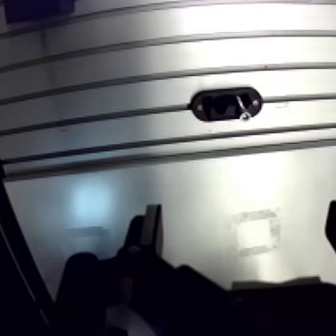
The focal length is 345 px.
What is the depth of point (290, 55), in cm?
46.5
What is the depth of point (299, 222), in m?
0.593
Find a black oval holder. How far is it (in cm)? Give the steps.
Location: (226, 104)
Edges: (188, 106), (263, 102)
Size in the image = √((263 - 188)² + (106 - 102)²) = 75 px
Actual size ≈ 10.9 cm
Depth = focal length × actual size / size in the image = 345 × 10.9 / 75 = 50.1 cm
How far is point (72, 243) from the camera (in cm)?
58.3
